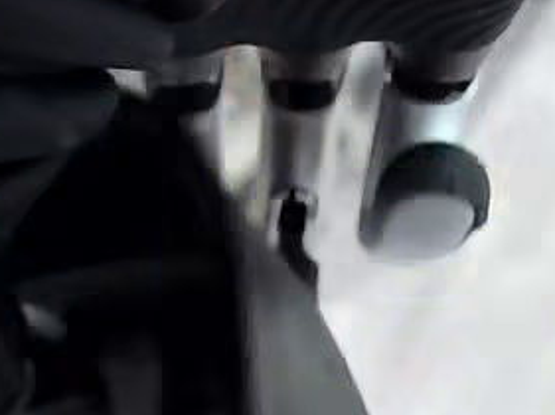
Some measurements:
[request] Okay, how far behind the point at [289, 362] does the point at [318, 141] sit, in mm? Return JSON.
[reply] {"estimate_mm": 61}
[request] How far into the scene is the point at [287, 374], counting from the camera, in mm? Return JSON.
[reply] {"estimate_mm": 96}
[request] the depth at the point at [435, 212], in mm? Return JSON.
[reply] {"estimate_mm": 143}
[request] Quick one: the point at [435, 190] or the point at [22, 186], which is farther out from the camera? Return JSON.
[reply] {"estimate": "point at [435, 190]"}
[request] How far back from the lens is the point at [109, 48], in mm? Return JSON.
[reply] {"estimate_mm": 66}
